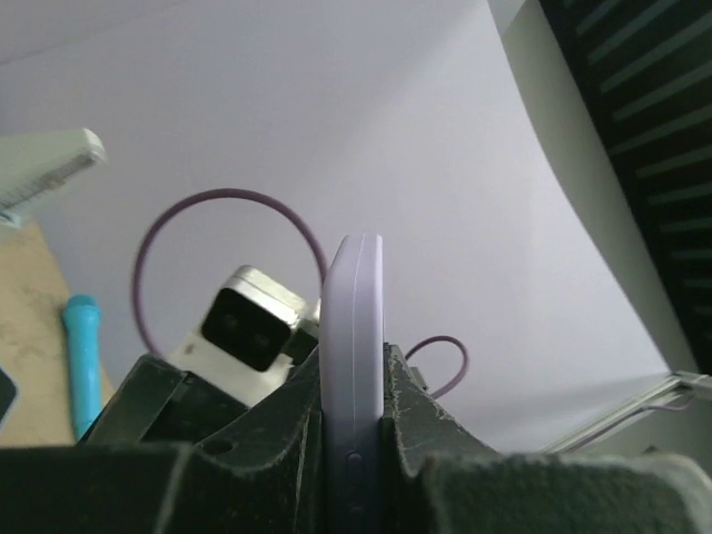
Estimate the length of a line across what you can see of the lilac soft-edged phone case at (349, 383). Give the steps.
True size ≈ 1.2 cm
Edges: (320, 383), (383, 383)
Size in pixels = 383 − 320 = 63 px
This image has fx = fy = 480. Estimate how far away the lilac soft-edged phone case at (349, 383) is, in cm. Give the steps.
Distance = focal length × true size / size in pixels = 480 × 1.2 / 63 = 9.1 cm
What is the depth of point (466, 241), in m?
0.919
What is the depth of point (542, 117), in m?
2.386
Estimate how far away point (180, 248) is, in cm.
82.4
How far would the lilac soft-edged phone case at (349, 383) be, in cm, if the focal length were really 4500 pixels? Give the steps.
Distance = focal length × true size / size in pixels = 4500 × 1.2 / 63 = 85.7 cm
